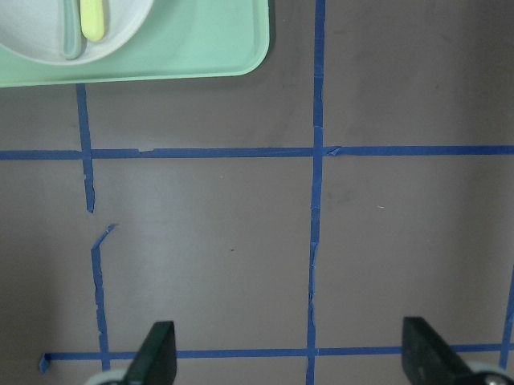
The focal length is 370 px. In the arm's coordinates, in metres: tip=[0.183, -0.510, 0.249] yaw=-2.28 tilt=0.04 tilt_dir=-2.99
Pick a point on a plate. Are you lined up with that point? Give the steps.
Plate: pixel (30, 23)
Spot straight below the gripper: (264, 217)
Error right in the picture: about -0.224 m
Error up in the picture: about 0.201 m
Picture right, in the arm's axes = (cos(yaw), sin(yaw)) = (cos(-2.28), sin(-2.28)) = (-0.651, -0.759)
Picture up, in the arm's axes = (-sin(yaw), cos(yaw)) = (0.759, -0.651)
Move = error right * picture right + error up * picture up = -0.224 * (-0.651, -0.759) + 0.201 * (0.759, -0.651) = (0.298, 0.039) m
Target = tip + move = (0.183, -0.510) + (0.298, 0.039) = (0.481, -0.471) m
Length of the move = sqrt(0.298^2 + 0.039^2) = 0.301 m
Lined up (within 0.02 m)? 0.301 >= 0.02, so no
